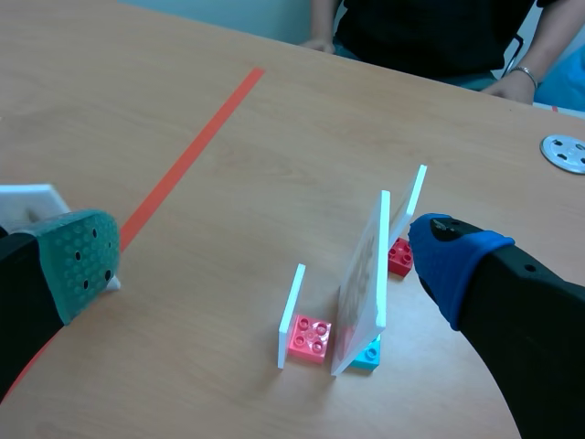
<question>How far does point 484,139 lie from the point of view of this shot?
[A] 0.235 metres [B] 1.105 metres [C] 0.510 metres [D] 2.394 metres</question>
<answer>C</answer>
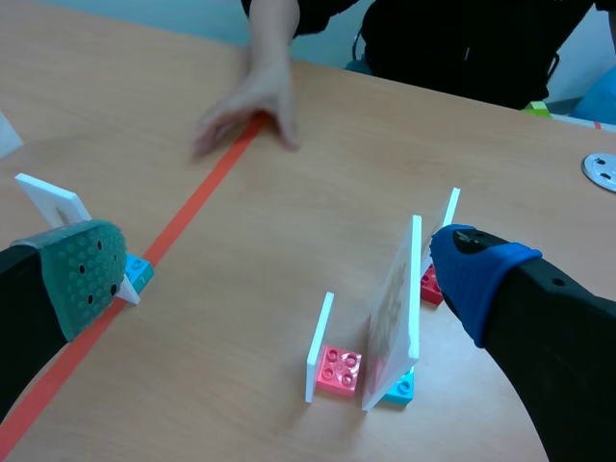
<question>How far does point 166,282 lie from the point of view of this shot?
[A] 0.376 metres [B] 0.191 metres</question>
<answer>A</answer>
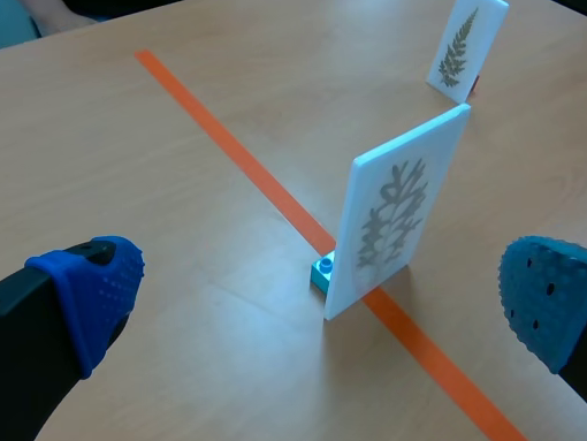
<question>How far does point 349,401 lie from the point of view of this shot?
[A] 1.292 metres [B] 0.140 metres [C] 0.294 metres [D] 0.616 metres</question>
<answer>C</answer>
